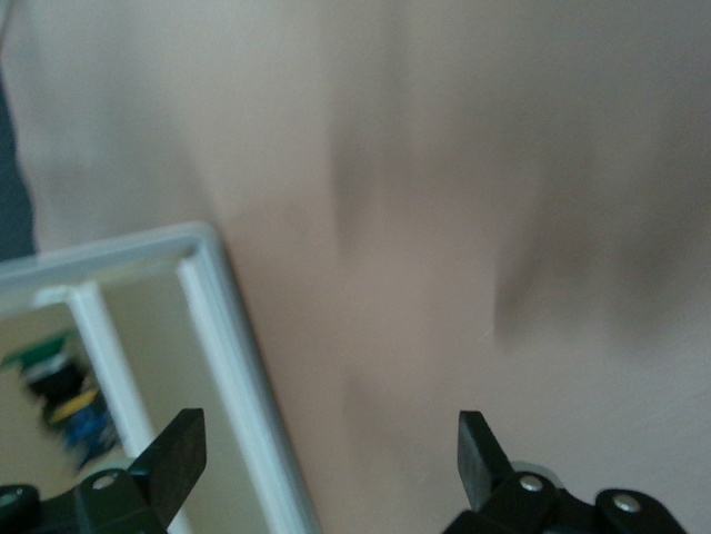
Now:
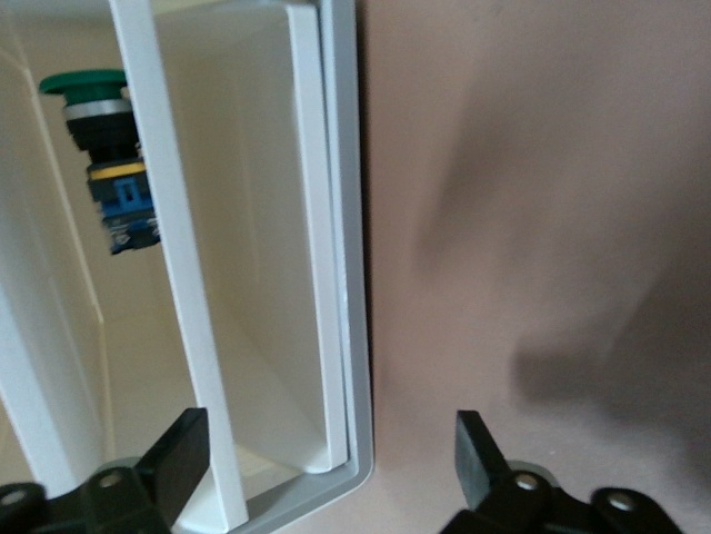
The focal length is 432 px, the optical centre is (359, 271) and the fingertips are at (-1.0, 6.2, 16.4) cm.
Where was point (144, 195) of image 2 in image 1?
[98, 413]
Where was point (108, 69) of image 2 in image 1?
[53, 332]
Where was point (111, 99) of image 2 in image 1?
[59, 353]
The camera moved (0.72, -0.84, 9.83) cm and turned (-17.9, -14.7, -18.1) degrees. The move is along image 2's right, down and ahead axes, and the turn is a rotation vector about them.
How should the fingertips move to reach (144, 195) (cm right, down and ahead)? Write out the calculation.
Same point in image 1: (98, 413)
Lens distortion: small
With the camera's turn undone = (98, 413) rotated by (17.9, 14.7, 18.1) degrees = (228, 208)
Shift in x = 228 - 144 = 84 px
Pixels from centre = 228 - 359 = -131 px
Depth = (focal length × move right - pixels from centre × move ahead) / shift = (432 × 0.72 - (-131) × 9.83) / 84 = (311.04 - (-1287.73)) / 84 = 1598.77 / 84 = 19.0 cm
Right of the camera = (x - centre x) × depth / focal length = (144 - 359) × 19.0 / 432 = -9.5 cm
Down from the camera = (y - centre y) × depth / focal length = (195 - 271) × 19.0 / 432 = -3.3 cm
Offset = (right, down, depth) - fingertips = (-9.5, -3.3, 19.0) - (-1.0, 6.2, 16.4) = (-8.5, -9.5, 2.6) cm
Between the fingers? no
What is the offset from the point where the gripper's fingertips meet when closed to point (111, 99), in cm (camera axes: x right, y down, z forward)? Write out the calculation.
Same point in image 1: (59, 353)
Lens distortion: small
With the camera's turn undone = (59, 353) rotated by (17.9, 14.7, 18.1) degrees = (207, 146)
Shift in x = 207 - 111 = 96 px
Pixels from centre = 207 - 359 = -152 px
Depth = (focal length × move right - pixels from centre × move ahead) / shift = (432 × 0.72 - (-152) × 9.83) / 96 = (311.04 - (-1494.16)) / 96 = 1805.2 / 96 = 18.8 cm
Right of the camera ≈ -10.9 cm
Down from the camera ≈ -7.6 cm
Offset = (right, down, depth) - fingertips = (-10.9, -7.6, 18.8) - (-1.0, 6.2, 16.4) = (-9.9, -13.8, 2.4) cm
Between the fingers? no
